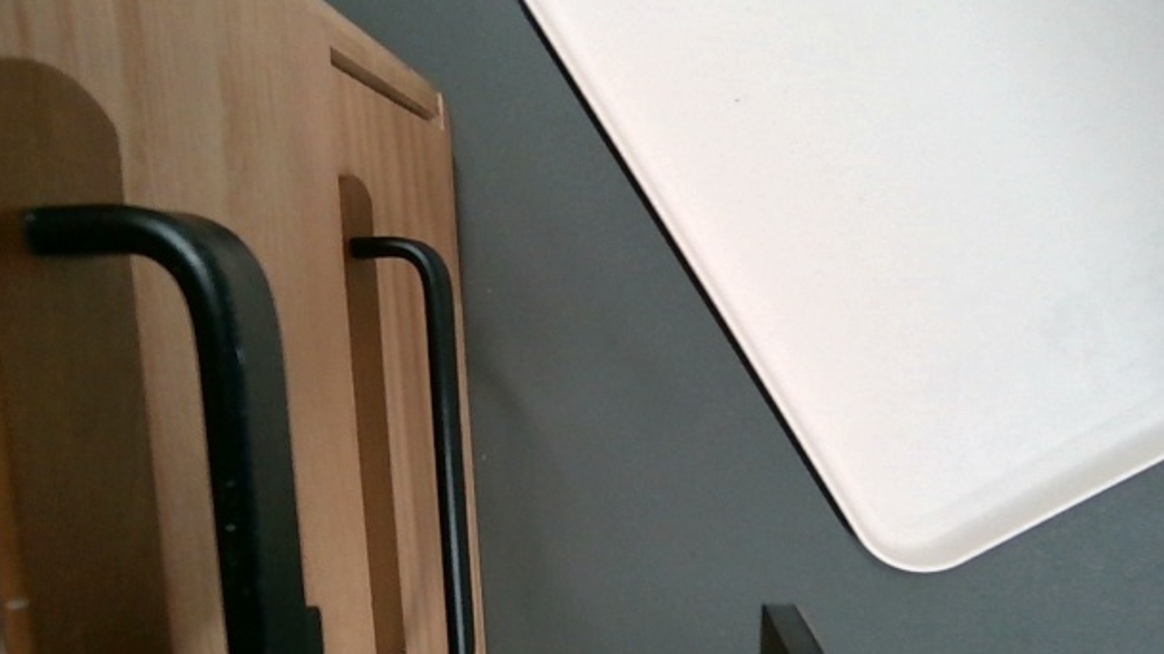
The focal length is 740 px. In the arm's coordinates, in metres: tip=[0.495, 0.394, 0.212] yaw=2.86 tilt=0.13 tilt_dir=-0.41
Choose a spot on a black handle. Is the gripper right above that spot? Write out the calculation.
Black handle: at (251, 479)
Spot straight below the gripper: (624, 420)
Offset right in the image ≈ -0.033 m
Offset up in the image ≈ 0.042 m, after correcting for the viewing angle (in raw pixels, the point is below the landing spot)
Image right, in the arm's axes = (cos(yaw), sin(yaw)) = (cos(2.86), sin(2.86)) = (-0.961, 0.278)
Image up, in the arm's axes = (-sin(yaw), cos(yaw)) = (-0.278, -0.961)
Move = offset right × image right + offset up × image up = -0.033 × (-0.961, 0.278) + 0.042 × (-0.278, -0.961) = (0.020, -0.050) m
Goal = tip + move = (0.495, 0.394) + (0.020, -0.050) = (0.515, 0.344) m
Distance to move = √(0.020² + (-0.050)²) = 0.054 m
Lined up (within 0.02 m)? 0.054 ≥ 0.02, so no
